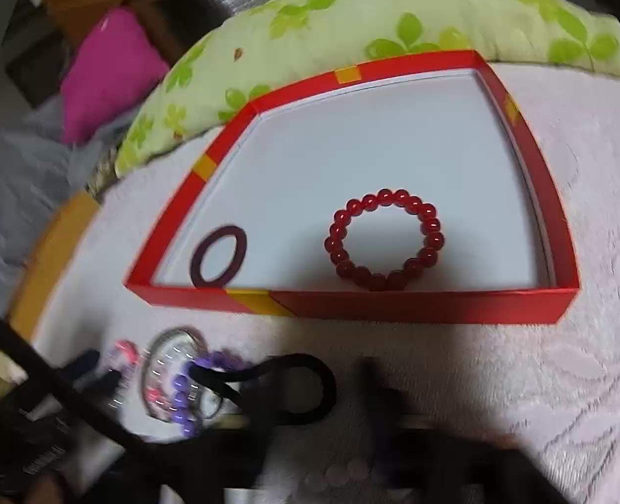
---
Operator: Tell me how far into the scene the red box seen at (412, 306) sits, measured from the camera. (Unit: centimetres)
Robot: Roughly 11.3cm.
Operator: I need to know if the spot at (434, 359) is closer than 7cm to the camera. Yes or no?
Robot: No.
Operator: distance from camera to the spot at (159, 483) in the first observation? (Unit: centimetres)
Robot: Around 5.8cm.
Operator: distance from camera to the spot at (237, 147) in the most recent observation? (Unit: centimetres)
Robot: I'd say 31.6cm.
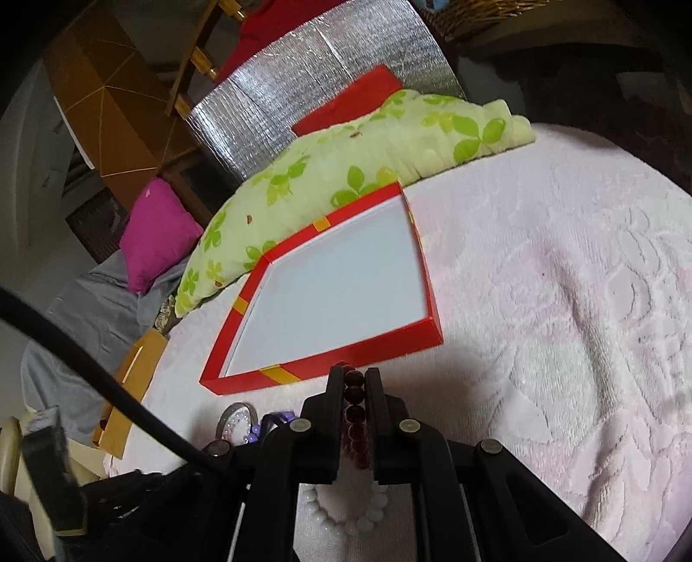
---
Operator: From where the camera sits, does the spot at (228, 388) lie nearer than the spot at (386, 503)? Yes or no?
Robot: No.
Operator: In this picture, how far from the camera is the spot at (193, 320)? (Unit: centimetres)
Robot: Roughly 55.3cm from the viewpoint.
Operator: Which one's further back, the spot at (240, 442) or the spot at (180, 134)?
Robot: The spot at (180, 134) is further away.
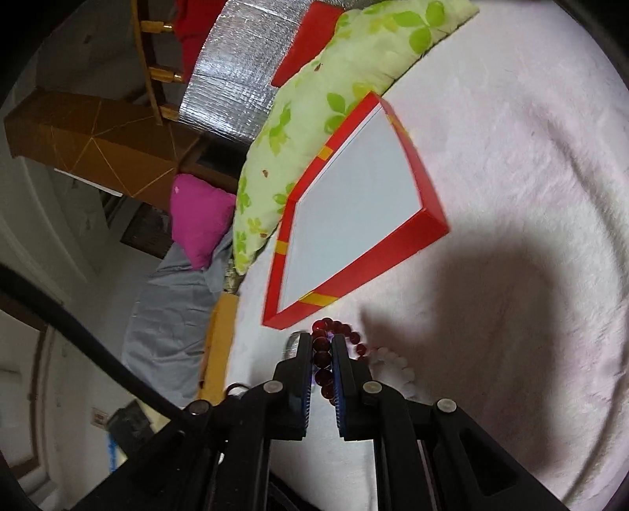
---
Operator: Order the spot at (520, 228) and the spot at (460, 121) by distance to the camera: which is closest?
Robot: The nearer one is the spot at (520, 228).
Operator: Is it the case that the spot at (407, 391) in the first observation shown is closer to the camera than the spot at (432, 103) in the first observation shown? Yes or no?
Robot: Yes.
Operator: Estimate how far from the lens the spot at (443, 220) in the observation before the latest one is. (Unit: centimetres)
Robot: It's about 28.4cm away.
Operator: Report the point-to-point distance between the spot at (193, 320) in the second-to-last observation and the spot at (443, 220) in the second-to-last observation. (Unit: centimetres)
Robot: It's about 56.8cm.
